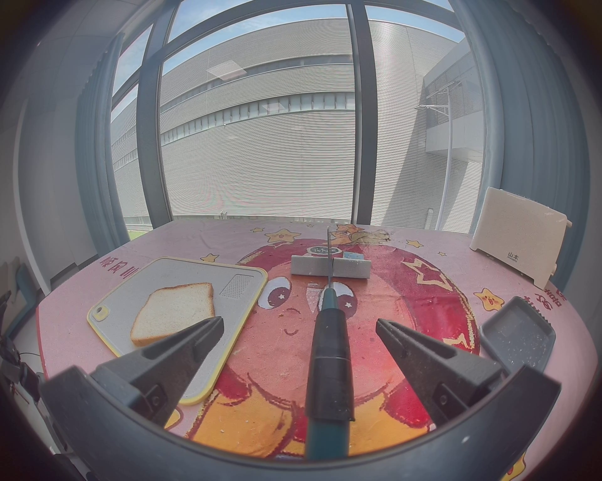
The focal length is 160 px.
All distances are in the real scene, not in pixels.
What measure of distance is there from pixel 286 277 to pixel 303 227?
8.79 inches

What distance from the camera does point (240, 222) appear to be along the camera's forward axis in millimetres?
492

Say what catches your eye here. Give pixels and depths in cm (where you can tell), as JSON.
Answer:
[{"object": "dark grey rectangular tray", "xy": [517, 327]}, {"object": "small white stand", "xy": [352, 268], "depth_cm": 22.7}, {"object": "white toaster", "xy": [519, 234]}]

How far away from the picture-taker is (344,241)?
35.4cm

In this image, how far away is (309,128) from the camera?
716 mm

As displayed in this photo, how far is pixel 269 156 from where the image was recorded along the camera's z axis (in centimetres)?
81.9

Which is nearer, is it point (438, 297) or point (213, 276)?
point (438, 297)

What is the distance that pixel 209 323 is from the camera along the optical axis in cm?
8.1

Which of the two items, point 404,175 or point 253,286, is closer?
point 253,286

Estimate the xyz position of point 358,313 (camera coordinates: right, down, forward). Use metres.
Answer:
(0.067, 0.084, 0.172)

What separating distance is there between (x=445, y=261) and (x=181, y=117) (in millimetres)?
1511

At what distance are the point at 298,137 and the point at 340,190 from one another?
35.0 centimetres

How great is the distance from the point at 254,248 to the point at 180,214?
1216 mm

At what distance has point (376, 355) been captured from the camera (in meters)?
0.124

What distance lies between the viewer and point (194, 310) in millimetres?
153

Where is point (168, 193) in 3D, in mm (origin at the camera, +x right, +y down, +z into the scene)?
(-1070, -383, 1076)

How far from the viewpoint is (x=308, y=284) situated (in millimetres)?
224

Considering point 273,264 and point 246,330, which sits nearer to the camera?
point 246,330
